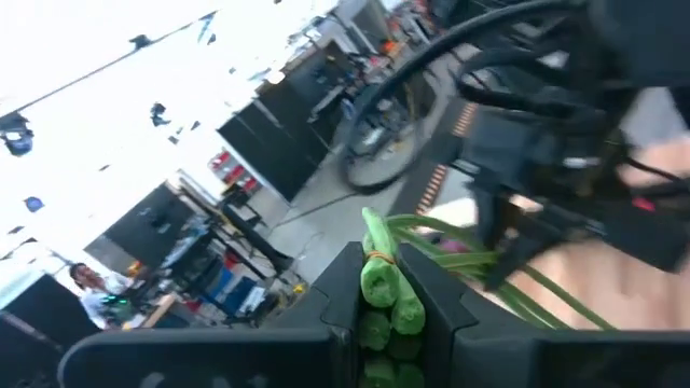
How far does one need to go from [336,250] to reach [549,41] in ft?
10.530

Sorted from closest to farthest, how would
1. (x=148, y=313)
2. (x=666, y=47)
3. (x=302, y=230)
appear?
(x=666, y=47) < (x=148, y=313) < (x=302, y=230)

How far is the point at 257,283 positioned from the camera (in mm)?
3671

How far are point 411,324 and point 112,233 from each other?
347.9 centimetres

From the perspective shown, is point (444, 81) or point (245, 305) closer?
point (245, 305)

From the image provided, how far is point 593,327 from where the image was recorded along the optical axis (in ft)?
1.311

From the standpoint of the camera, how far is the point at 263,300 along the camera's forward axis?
11.125ft

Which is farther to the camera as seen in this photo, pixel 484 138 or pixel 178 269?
pixel 178 269

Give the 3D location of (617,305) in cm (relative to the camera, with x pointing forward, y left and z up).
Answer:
(39.8, -31.1, -12.5)

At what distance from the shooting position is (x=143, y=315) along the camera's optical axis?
2.650 m

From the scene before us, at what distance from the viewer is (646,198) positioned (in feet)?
1.496

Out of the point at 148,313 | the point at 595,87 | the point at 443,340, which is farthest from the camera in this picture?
the point at 148,313

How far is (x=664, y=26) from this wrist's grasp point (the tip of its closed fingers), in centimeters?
16.8

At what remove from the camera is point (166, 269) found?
3022 millimetres

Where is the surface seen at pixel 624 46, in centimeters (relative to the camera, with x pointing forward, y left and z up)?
(16.3, -13.0, 7.1)

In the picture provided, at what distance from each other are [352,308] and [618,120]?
0.775 feet

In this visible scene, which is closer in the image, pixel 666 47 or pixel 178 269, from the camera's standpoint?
pixel 666 47

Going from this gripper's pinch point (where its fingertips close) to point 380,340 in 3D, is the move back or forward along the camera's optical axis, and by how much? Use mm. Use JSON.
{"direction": "back", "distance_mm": 31}

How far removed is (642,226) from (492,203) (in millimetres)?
90

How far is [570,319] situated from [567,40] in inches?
13.94

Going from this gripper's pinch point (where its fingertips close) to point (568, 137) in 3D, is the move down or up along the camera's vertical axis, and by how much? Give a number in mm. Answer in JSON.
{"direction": "up", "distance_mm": 54}

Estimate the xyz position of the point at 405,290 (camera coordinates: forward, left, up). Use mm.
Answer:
(82, -14, -22)

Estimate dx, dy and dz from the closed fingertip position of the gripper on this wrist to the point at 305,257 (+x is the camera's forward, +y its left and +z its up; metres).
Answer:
(3.688, 0.470, -0.628)

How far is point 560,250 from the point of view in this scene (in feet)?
1.671

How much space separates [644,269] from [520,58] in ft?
1.115

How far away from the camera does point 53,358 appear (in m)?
2.695

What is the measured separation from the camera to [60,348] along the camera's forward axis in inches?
108.38
